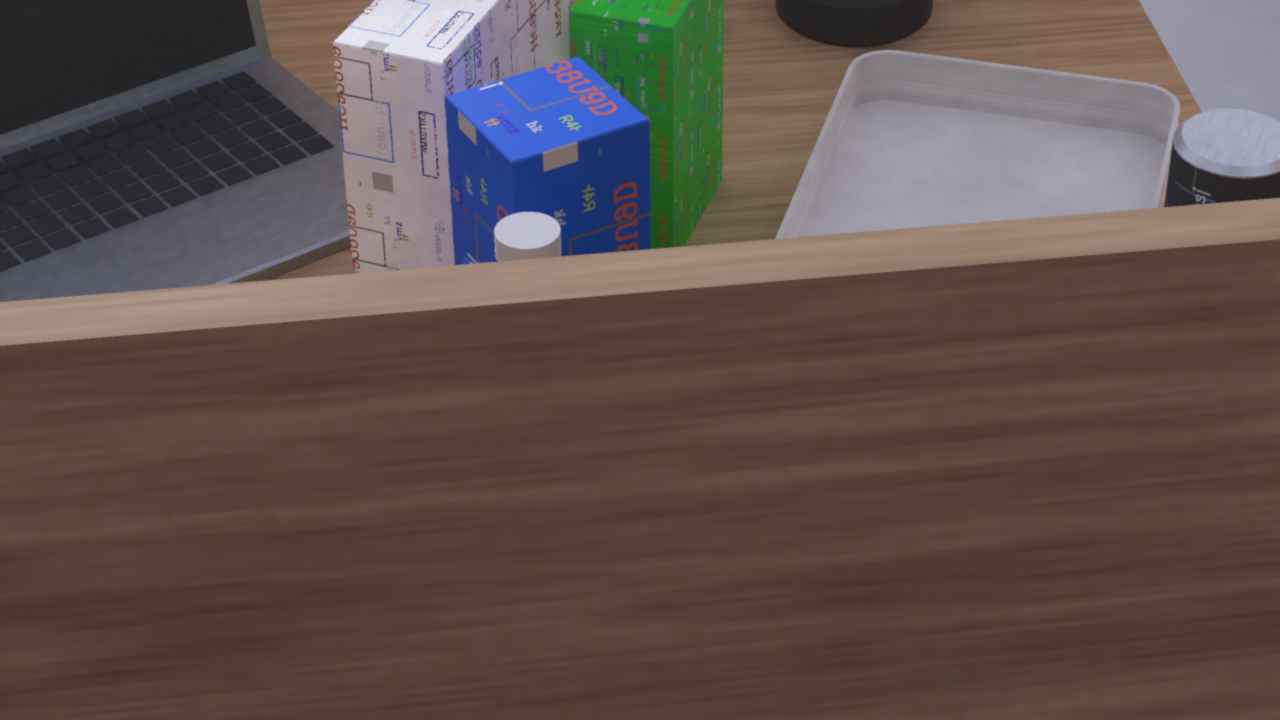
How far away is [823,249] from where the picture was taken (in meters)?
0.74

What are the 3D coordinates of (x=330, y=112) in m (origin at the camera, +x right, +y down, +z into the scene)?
(-0.193, -0.154, 1.682)

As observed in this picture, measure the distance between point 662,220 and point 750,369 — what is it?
808 millimetres

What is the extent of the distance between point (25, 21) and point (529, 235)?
548 millimetres

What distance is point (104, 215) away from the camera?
1.59 metres

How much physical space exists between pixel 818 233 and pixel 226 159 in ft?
1.19

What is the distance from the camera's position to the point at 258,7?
5.663ft

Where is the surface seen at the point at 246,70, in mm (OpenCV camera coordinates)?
(-251, -185, 1725)

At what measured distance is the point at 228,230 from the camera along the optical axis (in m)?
1.58

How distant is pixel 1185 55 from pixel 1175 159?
1803 millimetres

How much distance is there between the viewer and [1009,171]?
1.64 metres

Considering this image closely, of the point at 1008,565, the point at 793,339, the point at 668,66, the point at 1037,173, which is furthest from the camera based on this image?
the point at 1037,173

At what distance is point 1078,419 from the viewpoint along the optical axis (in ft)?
2.53

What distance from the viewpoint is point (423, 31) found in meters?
1.37

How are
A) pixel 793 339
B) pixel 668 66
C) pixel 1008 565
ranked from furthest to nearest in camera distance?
pixel 668 66 > pixel 1008 565 > pixel 793 339

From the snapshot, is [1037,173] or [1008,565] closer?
[1008,565]

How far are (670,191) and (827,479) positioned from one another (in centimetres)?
77.5

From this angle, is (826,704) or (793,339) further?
(826,704)

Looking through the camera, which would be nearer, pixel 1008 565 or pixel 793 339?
pixel 793 339

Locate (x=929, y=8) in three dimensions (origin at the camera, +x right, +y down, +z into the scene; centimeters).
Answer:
(19.0, -23.1, 177.9)

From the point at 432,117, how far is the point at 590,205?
0.386 feet

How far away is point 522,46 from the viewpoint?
1439 mm

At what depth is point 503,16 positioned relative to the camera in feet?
4.61
